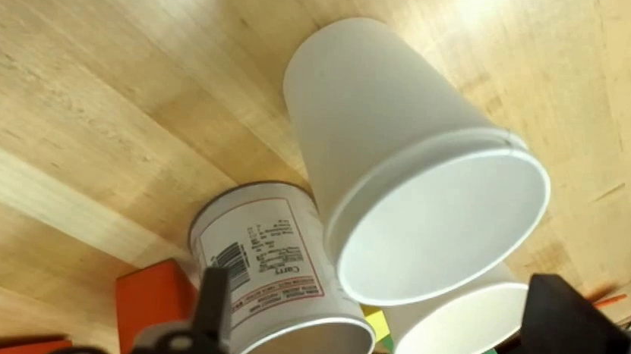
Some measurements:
Q1. The white paper cup at column 427, row 179 — how wide is it in reality? Tell me briefly.
A1. It measures about 6.2 cm.

Q2. In the real world, how long is the white paper cup at column 427, row 179? Tell me briefly.
A2. I'd say 11.6 cm.

Q3. How far is the white paper cup at column 427, row 179 from me, looking through this camera? Tell me briefly.
A3. It's about 17.4 cm away.

